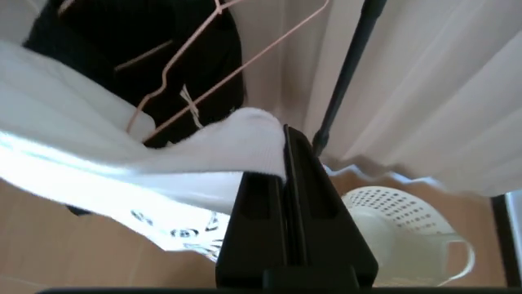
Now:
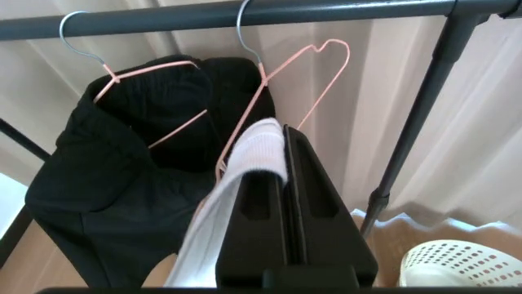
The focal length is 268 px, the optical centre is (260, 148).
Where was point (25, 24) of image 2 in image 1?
out of view
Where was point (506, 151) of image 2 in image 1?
[440, 115]
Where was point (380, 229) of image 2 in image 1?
[330, 176]
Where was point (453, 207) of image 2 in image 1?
[393, 162]
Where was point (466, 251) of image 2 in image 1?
[394, 197]
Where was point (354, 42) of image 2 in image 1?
out of view
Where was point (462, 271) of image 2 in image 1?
[389, 214]
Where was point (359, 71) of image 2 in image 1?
[323, 21]
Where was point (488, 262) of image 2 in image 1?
[409, 207]
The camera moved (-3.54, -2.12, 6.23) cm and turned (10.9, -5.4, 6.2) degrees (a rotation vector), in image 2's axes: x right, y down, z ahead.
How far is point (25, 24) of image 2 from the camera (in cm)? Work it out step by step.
Match in image 1: out of view, so can't triangulate
Depth by eye ≈ 30.5 cm
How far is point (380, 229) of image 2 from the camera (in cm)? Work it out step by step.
Match in image 1: (330, 176)
Lens distortion: small
Corrected for the turn = (330, 176) rotated by (-10.9, 5.4, -6.2) degrees = (367, 221)
Disparity in x = 367 - 380 = -13 px
Pixels from centre = 367 - 260 = 107 px
Depth = (focal length × move right - pixels from centre × move ahead) / disparity = (268 × (-3.54) - 107 × 6.23) / (-13) = (-948.72 - 666.61) / (-13) = -1615.33 / (-13) = 124.3 cm
